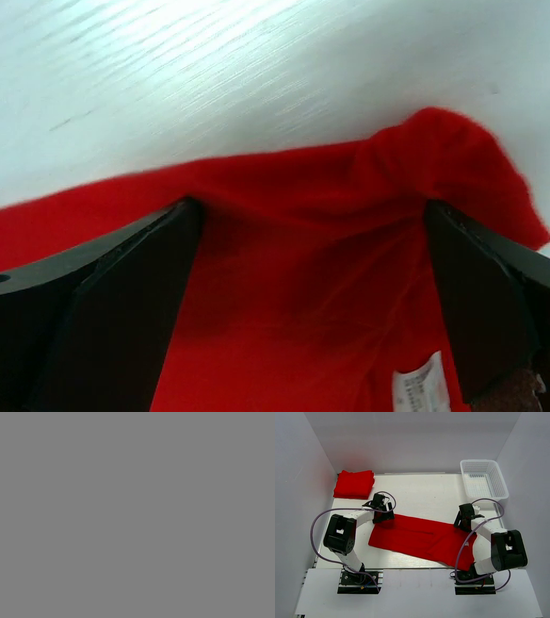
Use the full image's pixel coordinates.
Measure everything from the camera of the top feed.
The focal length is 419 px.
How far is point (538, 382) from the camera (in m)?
0.073
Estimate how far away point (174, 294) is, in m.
0.126
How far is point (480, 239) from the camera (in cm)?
10.4
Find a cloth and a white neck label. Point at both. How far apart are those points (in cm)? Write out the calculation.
Cloth: at (341, 253), depth ≈ 15.5 cm
White neck label: at (421, 385), depth ≈ 17.0 cm
Offset across the image ≈ 6.7 cm
Depth offset = 17.0 − 15.5 = 1.5 cm
Straight-line distance = √(offset across the image² + depth offset²) = √(6.7² + 1.5²) = 6.9 cm
